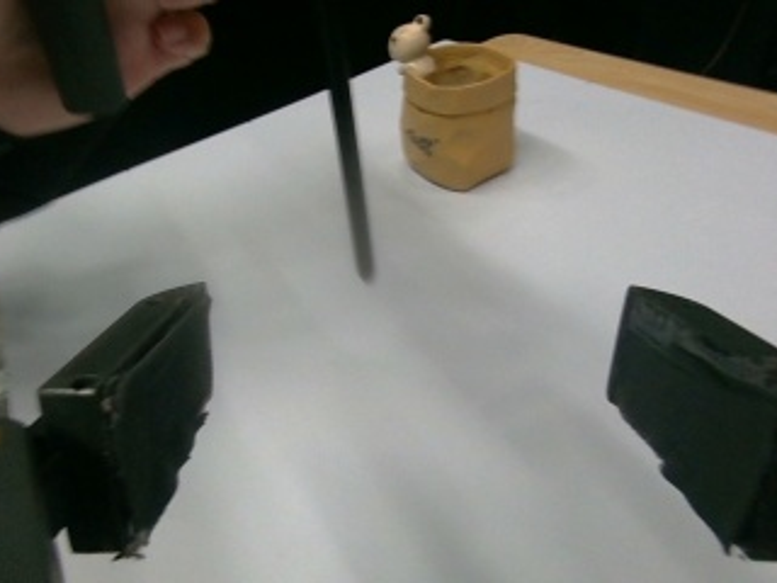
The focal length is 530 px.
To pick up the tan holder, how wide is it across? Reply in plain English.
The tan holder is roughly 7.4 centimeters across.
